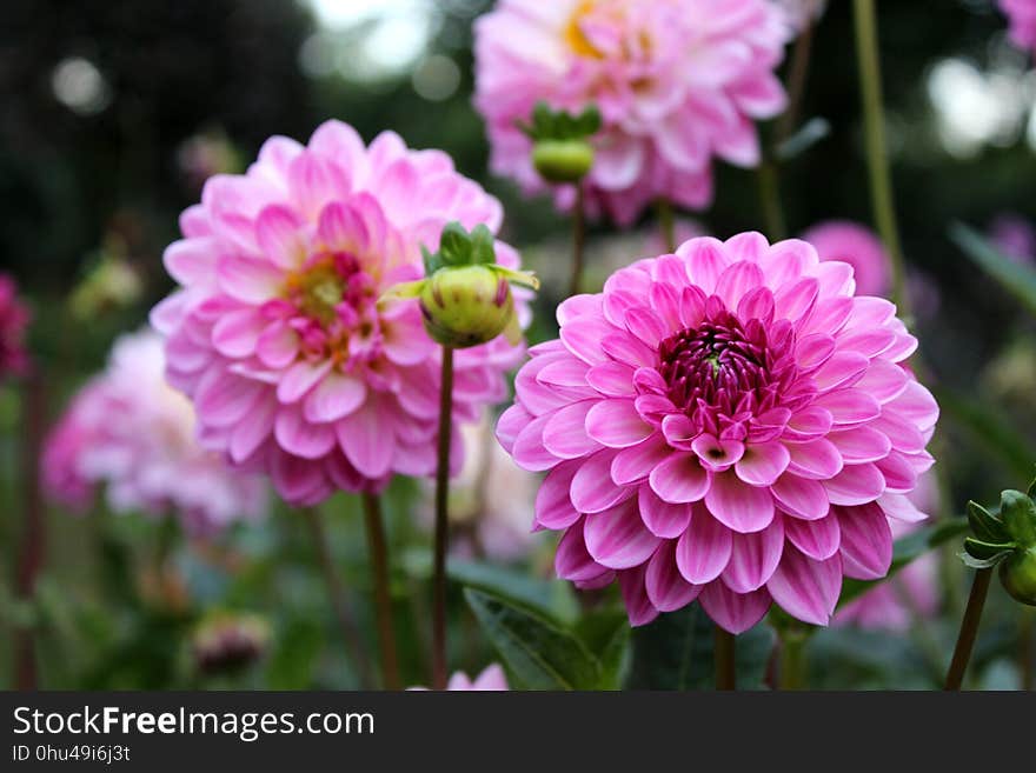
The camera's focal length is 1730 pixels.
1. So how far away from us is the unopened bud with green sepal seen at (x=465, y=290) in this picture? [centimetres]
40.1 cm, roughly.
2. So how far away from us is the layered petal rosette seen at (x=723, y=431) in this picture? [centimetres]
37.7 cm, roughly.
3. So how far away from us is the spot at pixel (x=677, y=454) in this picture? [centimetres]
37.8 cm, roughly.
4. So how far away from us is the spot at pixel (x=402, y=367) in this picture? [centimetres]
48.6 cm, roughly.
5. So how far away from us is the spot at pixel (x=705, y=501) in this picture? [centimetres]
37.3 cm, roughly.
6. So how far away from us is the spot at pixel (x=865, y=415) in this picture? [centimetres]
36.8 cm, roughly.
